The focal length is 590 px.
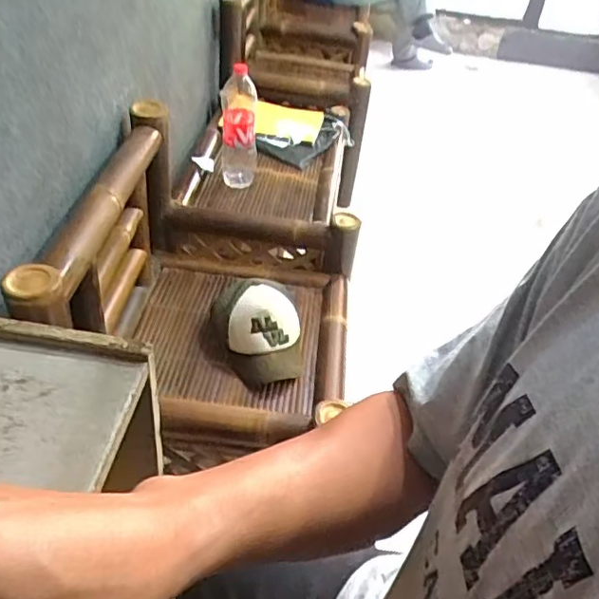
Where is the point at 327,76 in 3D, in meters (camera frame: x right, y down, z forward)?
(0.098, -0.791, 2.067)

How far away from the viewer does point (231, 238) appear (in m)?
1.397

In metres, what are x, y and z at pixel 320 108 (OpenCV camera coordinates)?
(0.067, -0.613, 1.876)

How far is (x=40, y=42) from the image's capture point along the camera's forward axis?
812mm

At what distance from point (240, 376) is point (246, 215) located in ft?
1.543

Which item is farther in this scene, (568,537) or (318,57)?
(318,57)

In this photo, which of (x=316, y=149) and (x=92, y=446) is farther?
(x=316, y=149)

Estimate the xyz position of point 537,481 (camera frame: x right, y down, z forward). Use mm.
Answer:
(104, 79, 259)

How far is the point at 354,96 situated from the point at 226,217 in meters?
0.753

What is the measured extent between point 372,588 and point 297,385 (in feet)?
1.873

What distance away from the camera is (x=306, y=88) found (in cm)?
195.2

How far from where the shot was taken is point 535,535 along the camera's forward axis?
246mm

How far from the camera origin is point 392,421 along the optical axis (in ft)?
1.367

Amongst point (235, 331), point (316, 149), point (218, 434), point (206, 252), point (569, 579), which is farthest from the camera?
point (316, 149)

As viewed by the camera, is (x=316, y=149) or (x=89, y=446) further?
(x=316, y=149)

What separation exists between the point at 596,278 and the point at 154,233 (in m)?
1.123

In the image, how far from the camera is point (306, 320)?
1.303m

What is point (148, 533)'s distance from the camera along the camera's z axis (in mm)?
244

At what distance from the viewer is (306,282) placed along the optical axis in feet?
4.456

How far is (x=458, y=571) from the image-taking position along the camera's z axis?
0.297 metres

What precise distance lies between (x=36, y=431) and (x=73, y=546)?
0.158 meters

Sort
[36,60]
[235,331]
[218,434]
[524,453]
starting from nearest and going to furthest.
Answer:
[524,453]
[36,60]
[218,434]
[235,331]

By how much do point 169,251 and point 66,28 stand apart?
1.815 ft
